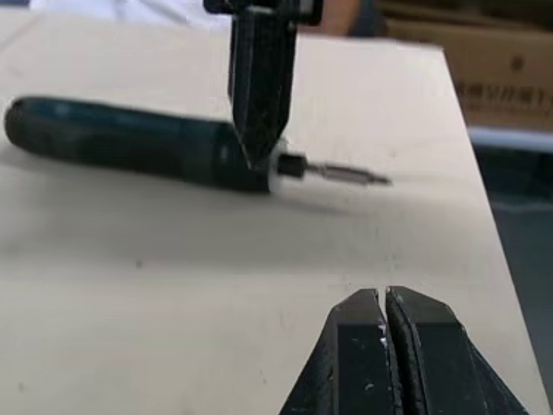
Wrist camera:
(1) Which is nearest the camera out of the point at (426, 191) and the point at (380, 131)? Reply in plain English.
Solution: The closer one is the point at (426, 191).
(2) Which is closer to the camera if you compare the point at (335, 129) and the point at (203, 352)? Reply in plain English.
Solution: It's the point at (203, 352).
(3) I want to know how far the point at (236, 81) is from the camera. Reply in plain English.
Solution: 0.280 meters from the camera.
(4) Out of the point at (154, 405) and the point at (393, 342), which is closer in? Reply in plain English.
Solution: The point at (393, 342), it seems.
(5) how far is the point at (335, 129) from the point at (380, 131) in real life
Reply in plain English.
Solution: Approximately 0.034 meters.
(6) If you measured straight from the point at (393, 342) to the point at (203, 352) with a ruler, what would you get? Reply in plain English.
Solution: Roughly 0.182 meters.
